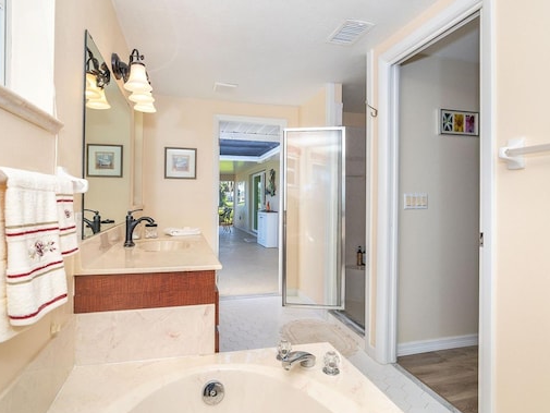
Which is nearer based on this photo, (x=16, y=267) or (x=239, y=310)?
(x=16, y=267)

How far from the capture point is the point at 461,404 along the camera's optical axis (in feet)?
6.24

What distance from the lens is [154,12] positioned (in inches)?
72.9

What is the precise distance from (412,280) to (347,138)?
1.78 m

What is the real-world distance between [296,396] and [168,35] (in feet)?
7.71

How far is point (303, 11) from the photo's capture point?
1.87m

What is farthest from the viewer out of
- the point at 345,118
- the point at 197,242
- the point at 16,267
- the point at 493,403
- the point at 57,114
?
the point at 345,118

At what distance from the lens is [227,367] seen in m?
1.24

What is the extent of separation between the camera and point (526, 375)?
4.55ft

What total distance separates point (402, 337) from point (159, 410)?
6.55ft

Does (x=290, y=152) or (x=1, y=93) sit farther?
(x=290, y=152)

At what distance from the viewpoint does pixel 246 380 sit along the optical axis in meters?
1.23

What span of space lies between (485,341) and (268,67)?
2495mm

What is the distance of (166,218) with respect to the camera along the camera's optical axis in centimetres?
346

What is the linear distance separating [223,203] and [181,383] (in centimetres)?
1177

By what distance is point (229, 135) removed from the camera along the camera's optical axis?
5329mm

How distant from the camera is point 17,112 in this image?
754mm

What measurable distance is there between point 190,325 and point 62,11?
1.30m

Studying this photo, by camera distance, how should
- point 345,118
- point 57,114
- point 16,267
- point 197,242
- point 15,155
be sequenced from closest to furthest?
point 16,267 < point 15,155 < point 57,114 < point 197,242 < point 345,118

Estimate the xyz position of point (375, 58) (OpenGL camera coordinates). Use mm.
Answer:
(788, 1176, -2374)

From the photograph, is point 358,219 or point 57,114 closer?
point 57,114

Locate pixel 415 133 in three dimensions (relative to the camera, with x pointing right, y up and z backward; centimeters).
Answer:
(112, 59, -243)

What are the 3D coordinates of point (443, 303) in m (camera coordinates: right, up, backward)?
(1.40, -0.80, -2.59)
